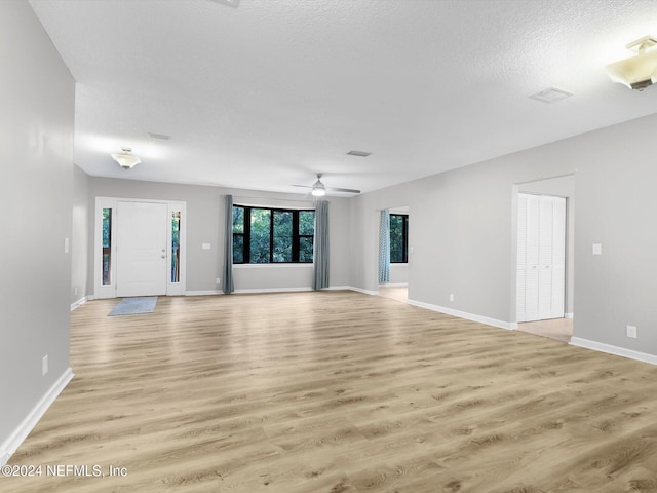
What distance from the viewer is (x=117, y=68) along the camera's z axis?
9.62ft

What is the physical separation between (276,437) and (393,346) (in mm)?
2326

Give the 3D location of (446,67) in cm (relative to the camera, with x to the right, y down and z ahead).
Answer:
(94, -143, 283)

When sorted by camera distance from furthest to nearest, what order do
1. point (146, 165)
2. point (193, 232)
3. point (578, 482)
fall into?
point (193, 232)
point (146, 165)
point (578, 482)

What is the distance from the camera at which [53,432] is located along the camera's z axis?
217 cm

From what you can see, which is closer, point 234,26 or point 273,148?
point 234,26

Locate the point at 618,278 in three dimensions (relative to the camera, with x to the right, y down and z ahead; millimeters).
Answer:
(3271, 365, 3986)

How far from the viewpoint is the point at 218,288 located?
8727 millimetres

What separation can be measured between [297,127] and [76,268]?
17.2 feet

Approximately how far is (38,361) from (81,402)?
0.49m

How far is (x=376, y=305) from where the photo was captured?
7.32 m

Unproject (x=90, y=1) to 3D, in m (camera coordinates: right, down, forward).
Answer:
(-1.43, -1.48, 2.13)

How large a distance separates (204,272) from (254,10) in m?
7.20

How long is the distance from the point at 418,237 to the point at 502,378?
431cm

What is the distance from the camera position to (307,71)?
293 cm

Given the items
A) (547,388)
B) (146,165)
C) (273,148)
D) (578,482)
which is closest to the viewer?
(578,482)

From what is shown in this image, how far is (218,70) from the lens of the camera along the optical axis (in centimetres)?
294

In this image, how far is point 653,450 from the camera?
2055 mm

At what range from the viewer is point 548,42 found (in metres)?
2.49

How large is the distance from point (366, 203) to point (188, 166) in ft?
14.8

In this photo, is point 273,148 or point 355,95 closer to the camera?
point 355,95

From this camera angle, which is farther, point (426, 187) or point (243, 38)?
point (426, 187)

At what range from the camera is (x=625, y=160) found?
3934mm
